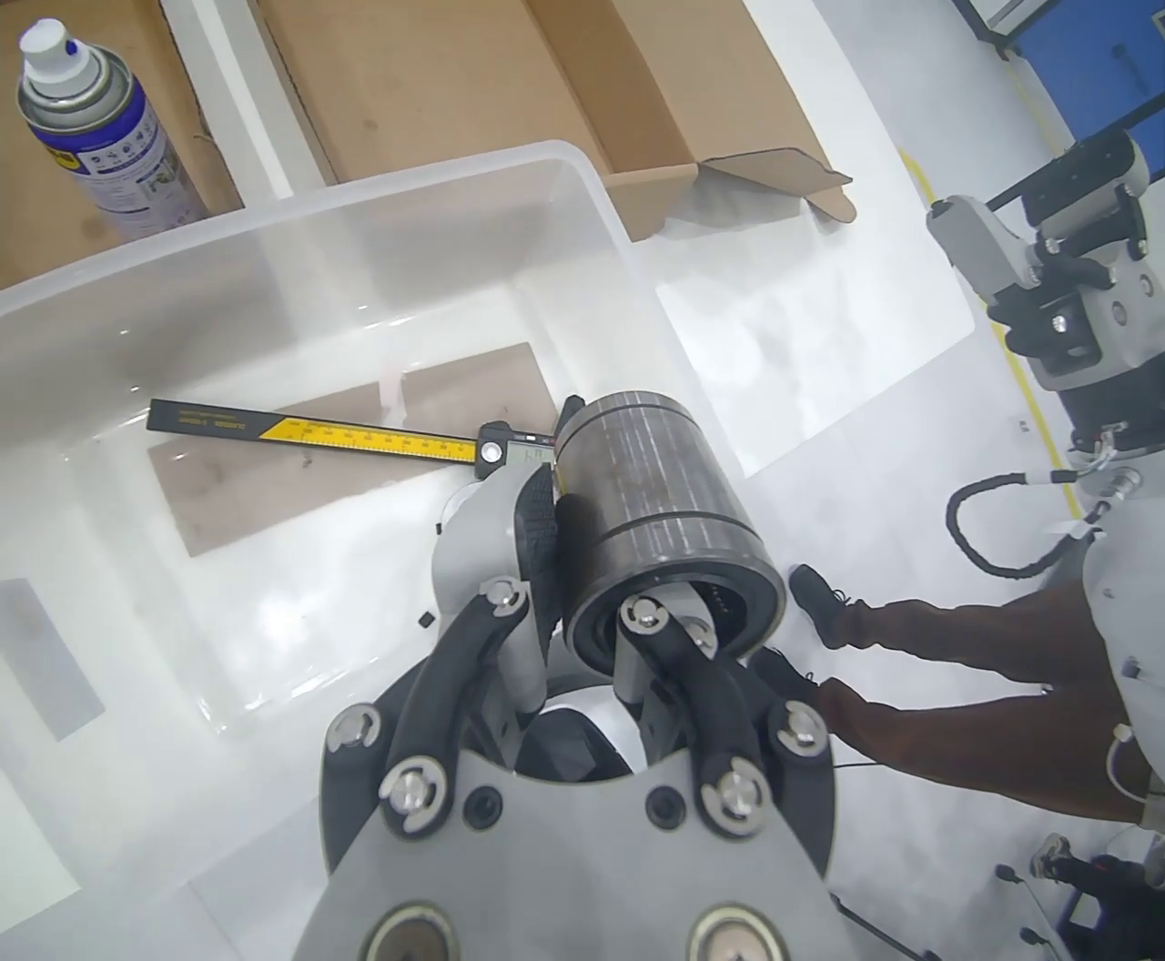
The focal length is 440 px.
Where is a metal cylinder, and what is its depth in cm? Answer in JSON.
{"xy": [649, 509], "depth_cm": 10.5}
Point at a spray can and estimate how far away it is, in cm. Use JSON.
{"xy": [127, 138], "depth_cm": 15.0}
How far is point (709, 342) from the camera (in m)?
0.343
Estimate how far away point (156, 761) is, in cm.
19.6
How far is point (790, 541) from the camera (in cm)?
130.7
